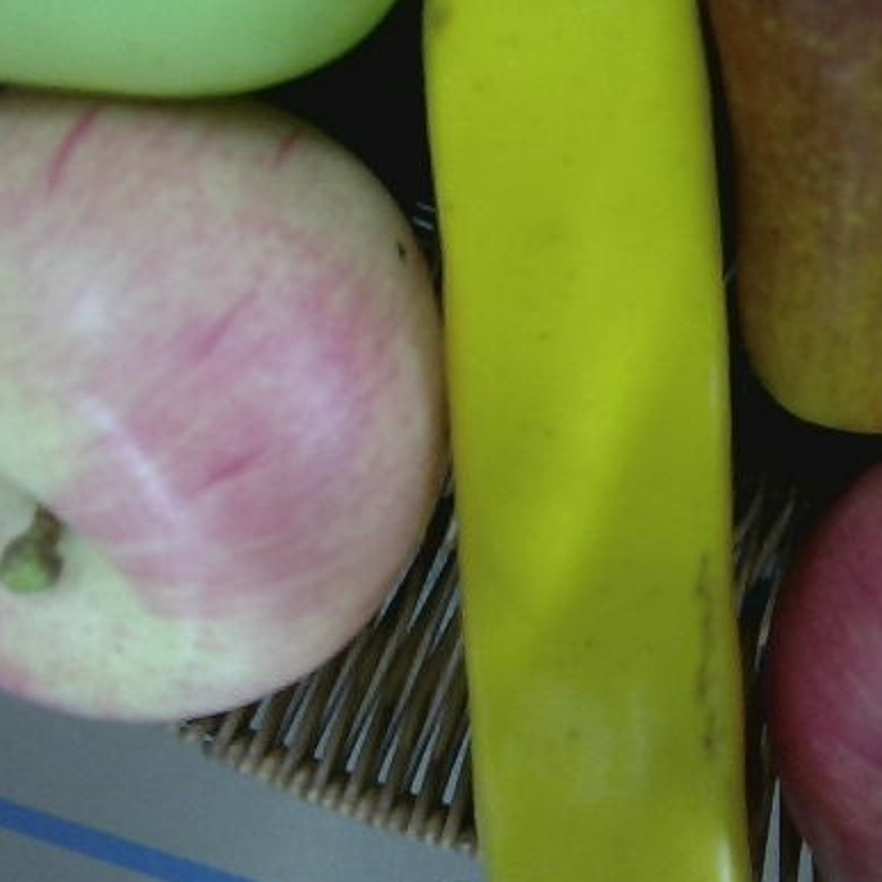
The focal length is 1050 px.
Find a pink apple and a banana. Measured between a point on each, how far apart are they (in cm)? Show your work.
Pink apple: pixel (140, 329), depth ~ 11.1 cm
Banana: pixel (564, 44), depth ~ 10.8 cm
Offset across the image ~ 5.3 cm
Depth offset = 11.1 - 10.8 = 0.3 cm
Distance = sqrt(offset across the image**2 + depth offset**2) = sqrt(5.3**2 + 0.3**2) = 5.3 cm
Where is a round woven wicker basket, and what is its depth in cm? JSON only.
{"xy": [368, 739], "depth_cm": 18.5}
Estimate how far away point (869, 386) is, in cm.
12.7
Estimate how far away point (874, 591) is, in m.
0.13
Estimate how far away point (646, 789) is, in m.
0.12
